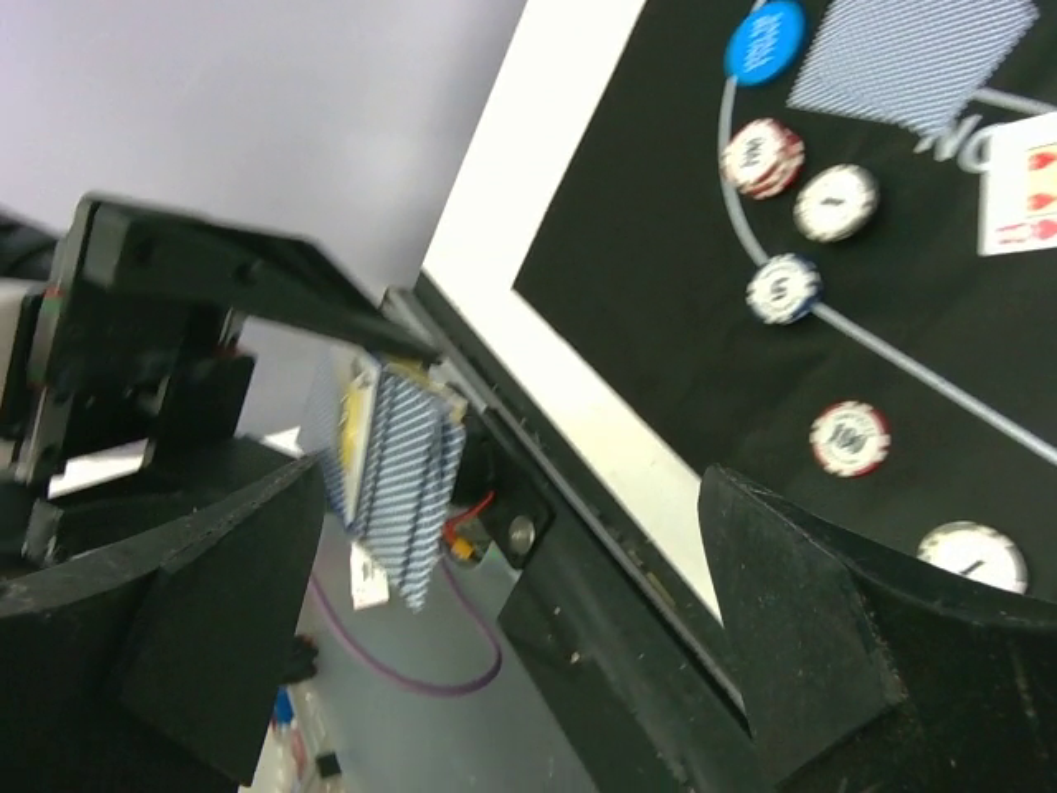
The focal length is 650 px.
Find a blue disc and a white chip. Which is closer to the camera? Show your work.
Blue disc: pixel (765, 42), depth ≈ 40.7 cm
White chip: pixel (849, 433), depth ≈ 34.7 cm
Compare the depths: 34.7 < 40.7
Closer to the camera: white chip
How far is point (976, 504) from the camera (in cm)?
30.2
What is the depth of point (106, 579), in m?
0.078
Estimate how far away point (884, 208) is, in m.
0.347
